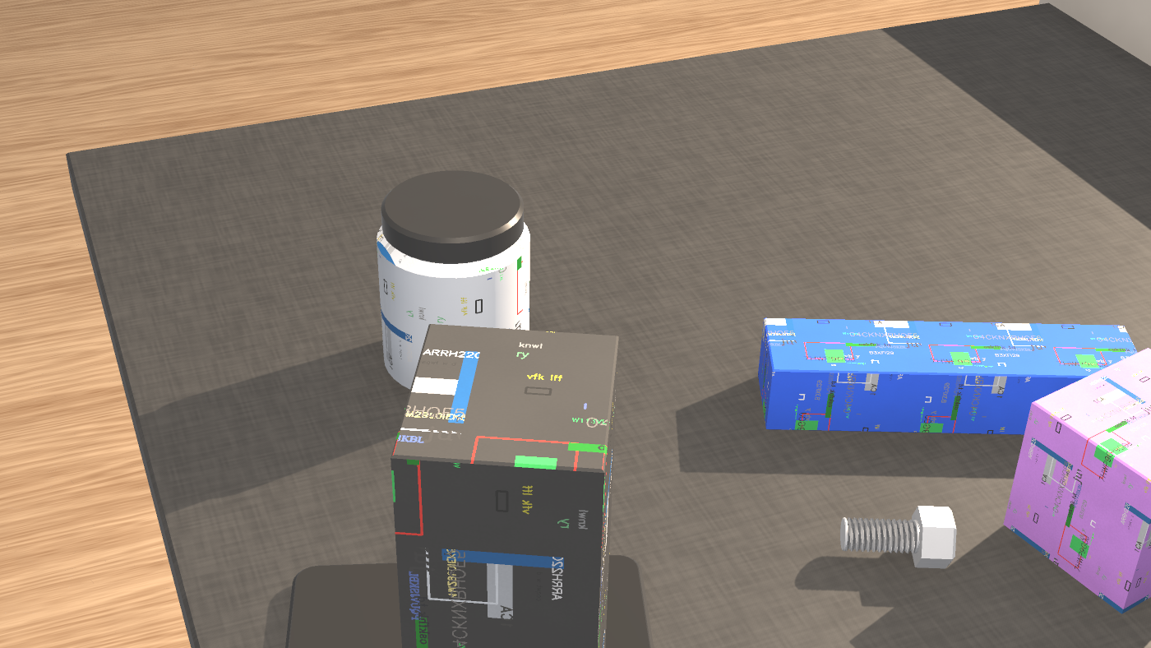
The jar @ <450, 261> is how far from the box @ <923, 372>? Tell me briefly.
The distance is about 9.6 inches.
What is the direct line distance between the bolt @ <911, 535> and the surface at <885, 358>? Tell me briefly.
Roughly 4.4 inches.
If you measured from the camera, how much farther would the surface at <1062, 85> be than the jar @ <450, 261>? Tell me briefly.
15.1 inches, approximately.
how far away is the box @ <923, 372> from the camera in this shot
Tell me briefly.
Approximately 30.6 inches.
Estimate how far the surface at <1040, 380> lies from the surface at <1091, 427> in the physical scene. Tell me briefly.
3.8 inches
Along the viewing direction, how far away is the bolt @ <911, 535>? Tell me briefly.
I'd say 27.9 inches.
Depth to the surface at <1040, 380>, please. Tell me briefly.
It's roughly 30.6 inches from the lens.
